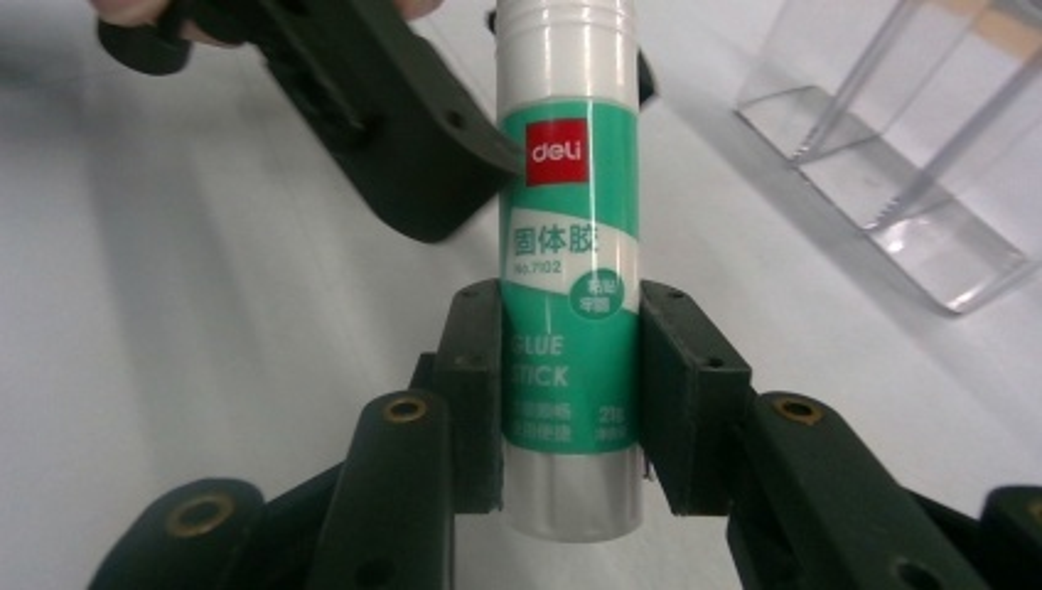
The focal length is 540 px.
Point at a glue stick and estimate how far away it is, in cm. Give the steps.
Position in the image: (566, 47)
Edges: (503, 271), (638, 271)
Size in pixels = 638 - 503 = 135 px
Physical size ≈ 2.2 cm
Distance = focal length · physical size / size in pixels = 540 · 2.2 / 135 = 8.8 cm
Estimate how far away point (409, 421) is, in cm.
6.5
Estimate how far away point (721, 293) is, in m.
0.188
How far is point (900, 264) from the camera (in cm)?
20.3
